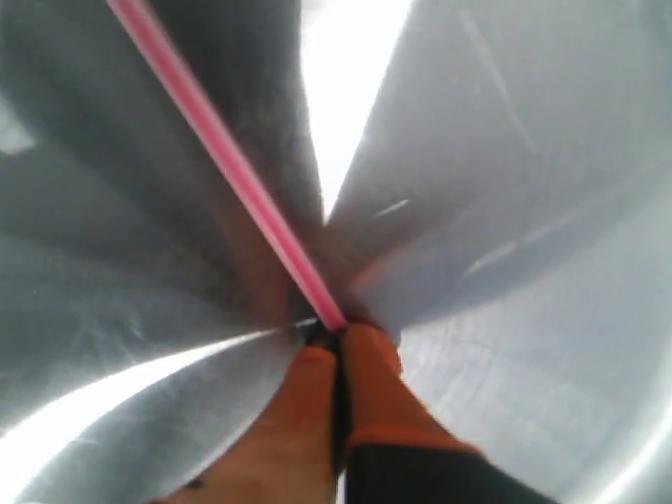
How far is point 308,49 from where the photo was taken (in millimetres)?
96

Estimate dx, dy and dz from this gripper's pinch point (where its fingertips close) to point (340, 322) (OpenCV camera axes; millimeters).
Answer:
(0, -12, 1)

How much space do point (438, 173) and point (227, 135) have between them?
4.4 centimetres

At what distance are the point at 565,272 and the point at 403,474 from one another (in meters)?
0.07

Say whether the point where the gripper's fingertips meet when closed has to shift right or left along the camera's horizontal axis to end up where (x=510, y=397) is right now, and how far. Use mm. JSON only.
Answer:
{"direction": "right", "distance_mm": 43}

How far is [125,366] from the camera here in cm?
11.6

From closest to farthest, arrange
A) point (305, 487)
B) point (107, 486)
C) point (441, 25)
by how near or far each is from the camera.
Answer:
point (305, 487) < point (441, 25) < point (107, 486)

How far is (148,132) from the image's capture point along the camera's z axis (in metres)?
0.10

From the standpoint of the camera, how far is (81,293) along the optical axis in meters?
0.11

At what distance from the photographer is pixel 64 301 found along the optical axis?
0.11 metres

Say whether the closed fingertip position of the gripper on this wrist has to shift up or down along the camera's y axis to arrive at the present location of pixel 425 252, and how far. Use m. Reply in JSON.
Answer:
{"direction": "up", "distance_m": 0.029}

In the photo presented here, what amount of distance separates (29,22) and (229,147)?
0.127ft

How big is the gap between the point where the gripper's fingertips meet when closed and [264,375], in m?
0.02

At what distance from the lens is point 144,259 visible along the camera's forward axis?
108 millimetres

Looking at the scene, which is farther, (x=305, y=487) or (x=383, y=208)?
(x=383, y=208)

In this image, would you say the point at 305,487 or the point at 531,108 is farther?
the point at 531,108

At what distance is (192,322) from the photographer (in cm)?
11.5

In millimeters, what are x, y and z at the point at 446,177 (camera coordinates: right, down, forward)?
(23, -11, 108)

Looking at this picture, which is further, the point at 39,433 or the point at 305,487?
the point at 39,433

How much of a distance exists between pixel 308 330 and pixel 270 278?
1.6cm

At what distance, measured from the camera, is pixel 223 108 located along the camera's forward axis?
0.327ft

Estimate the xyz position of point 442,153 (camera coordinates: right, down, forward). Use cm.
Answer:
(2.2, -1.6, 10.6)

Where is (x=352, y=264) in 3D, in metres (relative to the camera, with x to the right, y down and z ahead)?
(0.004, 0.007, 0.116)

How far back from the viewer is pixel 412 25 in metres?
0.10

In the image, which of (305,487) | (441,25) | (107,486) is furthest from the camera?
(107,486)

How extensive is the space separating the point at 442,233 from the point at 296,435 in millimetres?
56
